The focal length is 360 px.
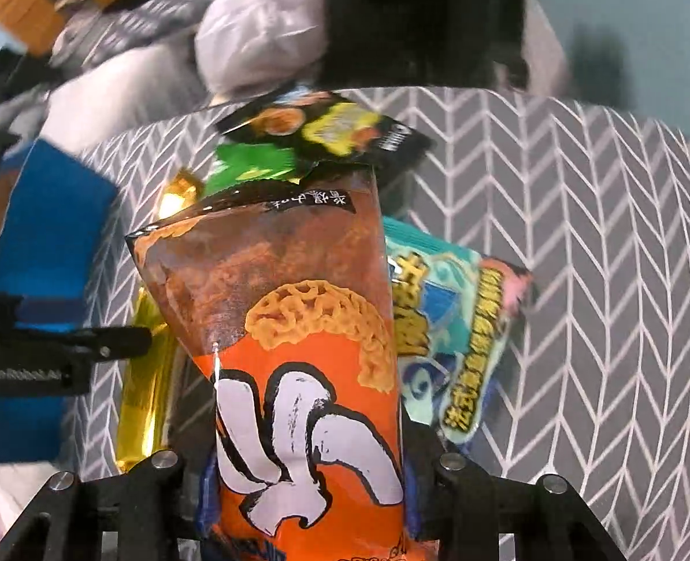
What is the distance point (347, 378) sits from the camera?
0.08m

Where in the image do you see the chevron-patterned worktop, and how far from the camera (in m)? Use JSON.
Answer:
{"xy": [613, 254], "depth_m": 0.187}

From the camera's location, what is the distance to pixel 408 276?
19.1cm

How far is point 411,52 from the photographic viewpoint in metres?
0.40

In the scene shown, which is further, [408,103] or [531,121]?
[408,103]

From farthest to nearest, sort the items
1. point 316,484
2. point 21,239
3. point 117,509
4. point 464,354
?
point 21,239 → point 464,354 → point 316,484 → point 117,509

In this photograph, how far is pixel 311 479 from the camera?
75 mm

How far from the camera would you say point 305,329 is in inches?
3.40

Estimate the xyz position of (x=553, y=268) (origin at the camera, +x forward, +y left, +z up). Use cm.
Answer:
(19.7, -13.2, 0.9)

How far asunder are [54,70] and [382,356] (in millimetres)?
2348

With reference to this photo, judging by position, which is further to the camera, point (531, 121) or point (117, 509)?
point (531, 121)

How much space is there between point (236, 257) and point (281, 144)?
0.415 ft

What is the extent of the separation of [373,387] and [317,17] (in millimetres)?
627

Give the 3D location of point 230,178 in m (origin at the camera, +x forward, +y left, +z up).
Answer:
(0.193, 0.065, 0.060)

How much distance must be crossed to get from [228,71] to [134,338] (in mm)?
528

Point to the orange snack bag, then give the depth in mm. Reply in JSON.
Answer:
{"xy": [300, 369], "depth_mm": 83}

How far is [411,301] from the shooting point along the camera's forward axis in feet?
0.61

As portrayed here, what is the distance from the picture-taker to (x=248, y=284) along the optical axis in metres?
0.09

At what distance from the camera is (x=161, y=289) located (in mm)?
90
